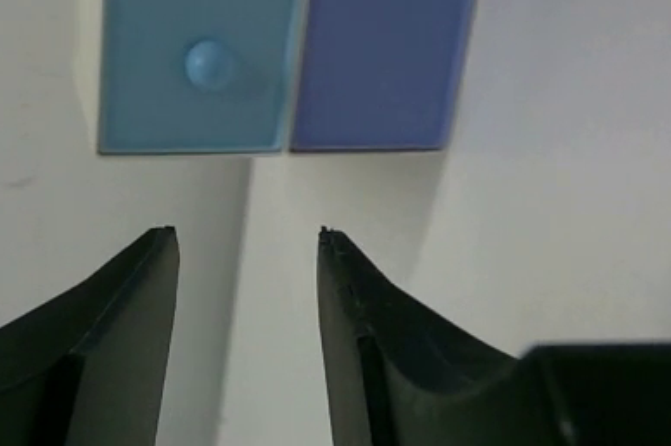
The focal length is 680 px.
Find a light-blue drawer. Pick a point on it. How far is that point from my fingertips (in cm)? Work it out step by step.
Where the fingertips would meet: pixel (242, 244), depth ≈ 14.9 cm
Light-blue drawer: pixel (199, 45), depth ≈ 25.9 cm
Forward = object depth - fingertip depth = 25.9 - 14.9 = 11.0 cm
Right of the fingertips ≈ -2.1 cm
Down from the fingertips ≈ -6.2 cm
Distance = sqrt(forward^2 + right^2 + down^2) = sqrt(11.0^2 + (-2.1)^2 + (-6.2)^2) = 12.8 cm
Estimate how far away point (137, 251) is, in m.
0.125
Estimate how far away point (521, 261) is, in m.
0.272
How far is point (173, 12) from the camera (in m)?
0.253
